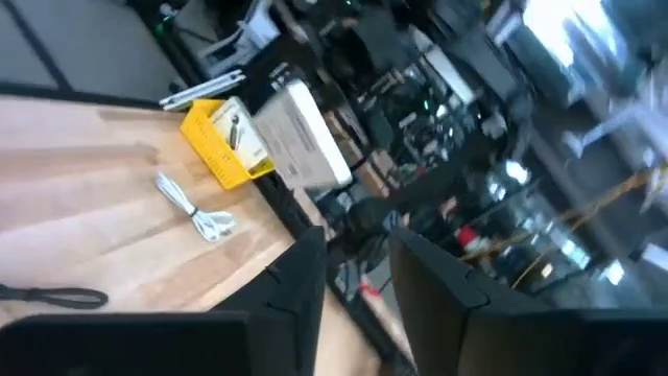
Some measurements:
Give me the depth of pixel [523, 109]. 49.3 cm
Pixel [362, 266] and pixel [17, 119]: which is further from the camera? pixel [362, 266]
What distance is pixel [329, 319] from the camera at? 57.0 cm
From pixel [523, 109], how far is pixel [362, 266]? 41.4 cm
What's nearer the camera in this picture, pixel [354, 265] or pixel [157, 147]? pixel [157, 147]
